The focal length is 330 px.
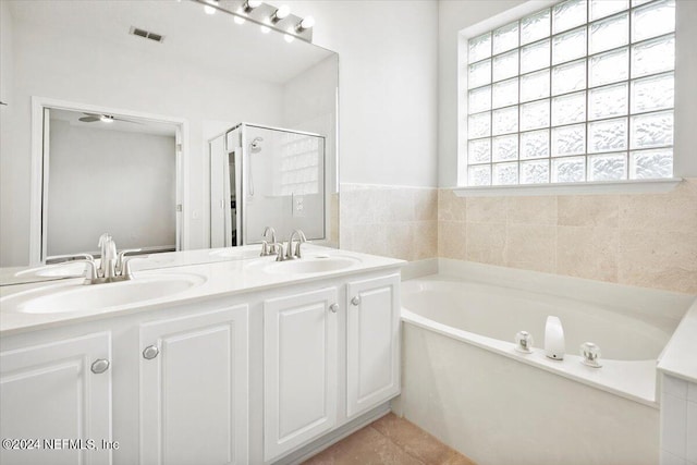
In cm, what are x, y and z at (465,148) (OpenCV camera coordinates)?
(97, -69, 271)

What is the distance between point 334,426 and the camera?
4.70ft

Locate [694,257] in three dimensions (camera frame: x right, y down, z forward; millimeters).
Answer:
(1746, 126, 1657)

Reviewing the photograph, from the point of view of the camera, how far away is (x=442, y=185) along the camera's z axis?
277cm

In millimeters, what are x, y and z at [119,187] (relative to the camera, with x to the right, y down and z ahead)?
(-949, -185, 1358)

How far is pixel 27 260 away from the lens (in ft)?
4.01

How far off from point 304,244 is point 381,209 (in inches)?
27.3

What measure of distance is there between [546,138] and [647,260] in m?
0.98

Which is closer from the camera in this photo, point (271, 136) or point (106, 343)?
point (106, 343)

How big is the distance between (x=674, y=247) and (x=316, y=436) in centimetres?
202

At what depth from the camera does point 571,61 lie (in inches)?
84.0

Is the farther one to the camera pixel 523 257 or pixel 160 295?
pixel 523 257

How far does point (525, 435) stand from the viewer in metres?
1.26

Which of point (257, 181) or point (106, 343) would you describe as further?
point (257, 181)

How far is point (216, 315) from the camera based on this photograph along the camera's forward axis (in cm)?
108

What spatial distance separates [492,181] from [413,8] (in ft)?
4.84

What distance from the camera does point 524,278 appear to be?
90.2 inches

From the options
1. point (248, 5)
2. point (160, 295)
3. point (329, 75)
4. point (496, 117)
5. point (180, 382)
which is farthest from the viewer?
point (496, 117)

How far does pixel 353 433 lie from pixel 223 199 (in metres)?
1.32

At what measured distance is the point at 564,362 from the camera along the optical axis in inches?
47.6

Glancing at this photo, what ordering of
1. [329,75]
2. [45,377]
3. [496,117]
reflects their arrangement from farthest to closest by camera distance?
1. [496,117]
2. [329,75]
3. [45,377]

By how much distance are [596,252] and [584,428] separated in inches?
48.4

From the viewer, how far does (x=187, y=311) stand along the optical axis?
1.04 m
